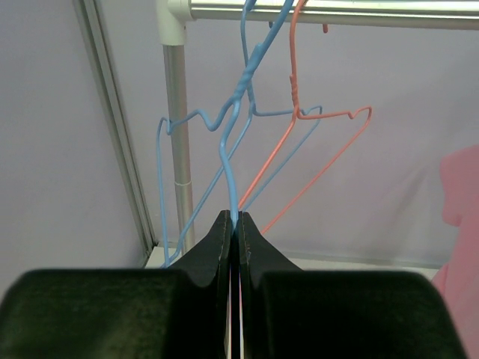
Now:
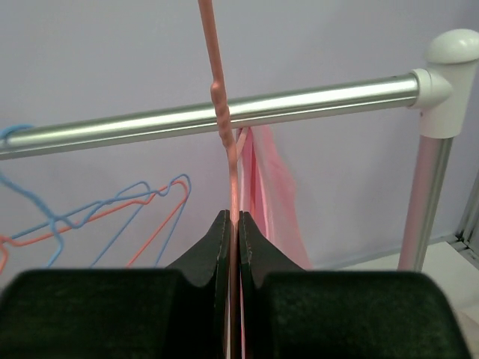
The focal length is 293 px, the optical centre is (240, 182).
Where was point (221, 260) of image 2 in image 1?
on the gripper
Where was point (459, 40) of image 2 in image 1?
out of view
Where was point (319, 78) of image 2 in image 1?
out of view
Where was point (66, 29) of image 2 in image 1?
out of view
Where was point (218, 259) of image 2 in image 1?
on the gripper
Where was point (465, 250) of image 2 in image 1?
out of view
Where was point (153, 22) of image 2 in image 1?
out of view
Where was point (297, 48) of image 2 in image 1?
out of view
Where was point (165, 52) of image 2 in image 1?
out of view
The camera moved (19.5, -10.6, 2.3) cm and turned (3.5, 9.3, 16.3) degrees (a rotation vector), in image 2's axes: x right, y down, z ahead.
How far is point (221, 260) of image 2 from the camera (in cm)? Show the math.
Same point in image 1: it moves with the camera, so can't triangulate
Depth by eye ≈ 8.5 cm
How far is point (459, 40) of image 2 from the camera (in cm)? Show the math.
Same point in image 1: out of view, so can't triangulate
Depth by eye ≈ 16.4 cm
